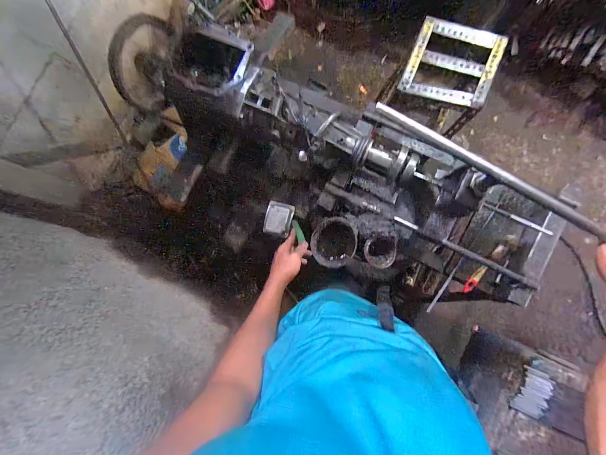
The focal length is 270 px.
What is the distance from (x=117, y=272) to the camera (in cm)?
106.8

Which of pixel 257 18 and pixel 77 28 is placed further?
pixel 257 18

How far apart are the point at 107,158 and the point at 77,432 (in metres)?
1.41

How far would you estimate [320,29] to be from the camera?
1.40 metres

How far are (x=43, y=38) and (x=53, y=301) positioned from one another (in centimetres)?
102.4

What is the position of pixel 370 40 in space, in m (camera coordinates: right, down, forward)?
(0.340, -0.938, 1.362)

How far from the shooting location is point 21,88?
1.06m

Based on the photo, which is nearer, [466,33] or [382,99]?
[466,33]

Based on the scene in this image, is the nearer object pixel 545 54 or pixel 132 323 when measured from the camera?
pixel 132 323

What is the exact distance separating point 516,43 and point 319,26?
89.1 cm

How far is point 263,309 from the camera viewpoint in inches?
19.94

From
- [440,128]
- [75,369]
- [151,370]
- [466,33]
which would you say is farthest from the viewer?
[440,128]

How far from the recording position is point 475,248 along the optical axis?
2.242ft

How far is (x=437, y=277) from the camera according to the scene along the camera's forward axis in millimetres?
689

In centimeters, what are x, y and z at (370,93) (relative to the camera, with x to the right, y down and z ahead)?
(34.3, -68.3, 138.2)

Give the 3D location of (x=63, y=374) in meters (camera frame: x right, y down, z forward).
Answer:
(-0.525, 0.322, 0.594)

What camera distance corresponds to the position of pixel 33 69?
41.92 inches

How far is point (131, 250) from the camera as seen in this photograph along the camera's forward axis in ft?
3.90

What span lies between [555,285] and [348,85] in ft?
4.35

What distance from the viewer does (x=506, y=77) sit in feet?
3.95

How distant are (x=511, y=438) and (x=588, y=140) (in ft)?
4.24

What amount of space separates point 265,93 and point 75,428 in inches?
31.03

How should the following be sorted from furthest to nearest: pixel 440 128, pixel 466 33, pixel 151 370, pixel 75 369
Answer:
pixel 440 128
pixel 466 33
pixel 151 370
pixel 75 369
